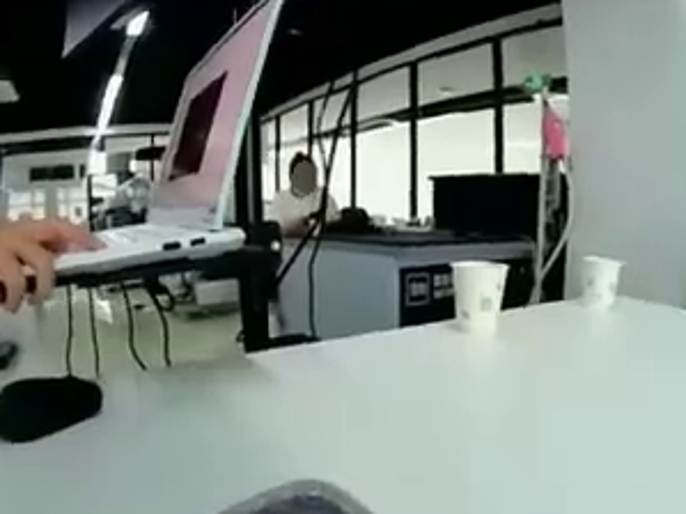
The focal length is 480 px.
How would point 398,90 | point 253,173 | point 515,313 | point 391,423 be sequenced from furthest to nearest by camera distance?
point 398,90 → point 515,313 → point 253,173 → point 391,423

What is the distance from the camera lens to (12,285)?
295 millimetres

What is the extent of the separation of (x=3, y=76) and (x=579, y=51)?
4.942 metres

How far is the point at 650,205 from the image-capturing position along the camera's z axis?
6.622ft

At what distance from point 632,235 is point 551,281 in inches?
21.15

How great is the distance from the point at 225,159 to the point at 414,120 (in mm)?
4205

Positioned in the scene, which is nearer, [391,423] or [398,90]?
[391,423]

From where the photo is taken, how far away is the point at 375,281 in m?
2.169

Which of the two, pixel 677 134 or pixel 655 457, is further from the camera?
pixel 677 134

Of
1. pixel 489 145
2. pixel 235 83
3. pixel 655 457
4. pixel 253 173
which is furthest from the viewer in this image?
pixel 489 145

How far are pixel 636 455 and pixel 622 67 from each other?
2461mm

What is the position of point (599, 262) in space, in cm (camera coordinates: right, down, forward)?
(41.4, -0.1, 71.3)

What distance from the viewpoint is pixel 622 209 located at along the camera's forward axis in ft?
6.991

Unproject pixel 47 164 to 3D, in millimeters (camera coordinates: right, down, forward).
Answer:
(-3534, -1228, 5013)

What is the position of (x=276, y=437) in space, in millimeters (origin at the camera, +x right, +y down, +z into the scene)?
(-46, 121, 311)

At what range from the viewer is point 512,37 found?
3.369m

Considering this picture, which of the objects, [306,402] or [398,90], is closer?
[306,402]

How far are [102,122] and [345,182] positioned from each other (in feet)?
10.023

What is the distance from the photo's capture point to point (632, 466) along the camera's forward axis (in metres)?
0.239

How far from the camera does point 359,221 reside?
2.881m

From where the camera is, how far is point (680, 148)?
187.8cm

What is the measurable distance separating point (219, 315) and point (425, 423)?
4167 mm

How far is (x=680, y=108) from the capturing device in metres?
1.850
